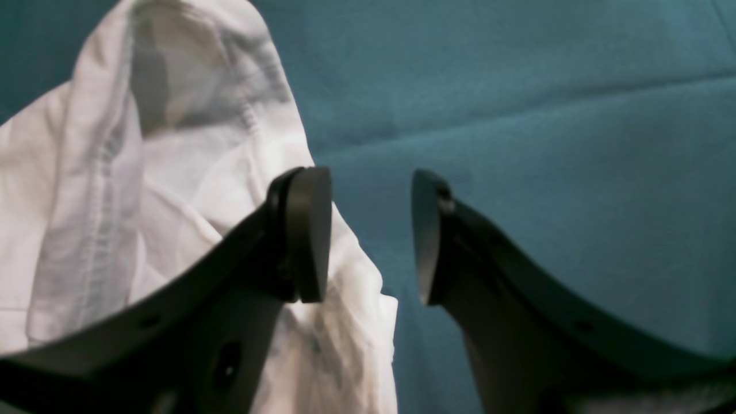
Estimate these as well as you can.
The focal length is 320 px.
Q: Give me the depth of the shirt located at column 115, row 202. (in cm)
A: Looks like 11 cm.
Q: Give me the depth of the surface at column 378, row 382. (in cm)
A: Looks like 14 cm.
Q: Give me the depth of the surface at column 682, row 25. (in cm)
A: Looks like 20 cm.
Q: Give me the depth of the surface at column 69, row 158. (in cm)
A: Looks like 10 cm.
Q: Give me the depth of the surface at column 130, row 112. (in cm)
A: Looks like 11 cm.
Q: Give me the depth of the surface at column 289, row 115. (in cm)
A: Looks like 16 cm.
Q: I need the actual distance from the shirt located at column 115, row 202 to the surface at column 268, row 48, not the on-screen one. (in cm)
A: It comes to 9 cm.
